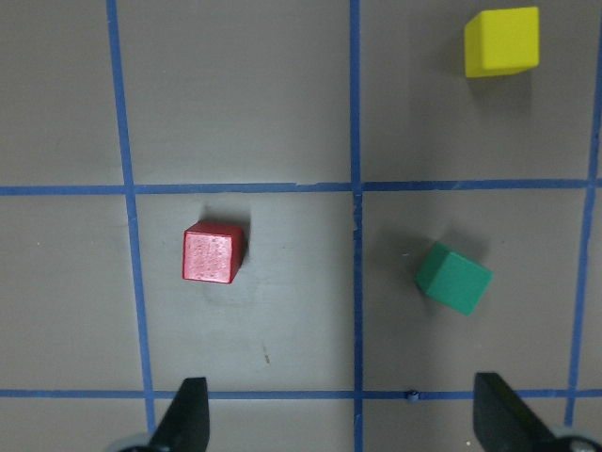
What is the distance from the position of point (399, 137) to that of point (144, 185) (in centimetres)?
26.8

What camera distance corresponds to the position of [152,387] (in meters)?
0.52

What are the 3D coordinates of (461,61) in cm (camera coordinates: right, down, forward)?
(14.8, -15.8, 42.6)

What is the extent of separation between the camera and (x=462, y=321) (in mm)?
493

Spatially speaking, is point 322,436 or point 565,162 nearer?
point 565,162

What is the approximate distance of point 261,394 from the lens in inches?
20.36

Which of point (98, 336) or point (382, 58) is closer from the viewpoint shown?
point (382, 58)

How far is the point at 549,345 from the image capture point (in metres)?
0.50

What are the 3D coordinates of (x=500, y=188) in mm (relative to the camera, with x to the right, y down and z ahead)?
(199, -37, 456)

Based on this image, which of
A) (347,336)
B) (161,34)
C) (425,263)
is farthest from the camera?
(347,336)

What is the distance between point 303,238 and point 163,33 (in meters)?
0.24

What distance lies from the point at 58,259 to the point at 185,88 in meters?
0.23

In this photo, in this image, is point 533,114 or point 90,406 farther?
point 90,406

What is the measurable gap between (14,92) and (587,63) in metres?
0.56

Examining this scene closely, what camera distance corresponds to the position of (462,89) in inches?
17.01

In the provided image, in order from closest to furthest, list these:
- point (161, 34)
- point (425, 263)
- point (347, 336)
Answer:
1. point (161, 34)
2. point (425, 263)
3. point (347, 336)

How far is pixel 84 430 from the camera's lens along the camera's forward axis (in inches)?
20.97

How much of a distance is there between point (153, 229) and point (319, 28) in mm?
266

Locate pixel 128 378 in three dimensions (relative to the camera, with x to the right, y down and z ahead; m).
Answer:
(-0.211, 0.180, 0.515)

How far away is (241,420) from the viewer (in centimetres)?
52.5

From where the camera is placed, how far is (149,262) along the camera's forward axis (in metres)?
0.48

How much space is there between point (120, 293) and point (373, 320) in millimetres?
284

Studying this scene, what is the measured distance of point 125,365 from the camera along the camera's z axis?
0.51m
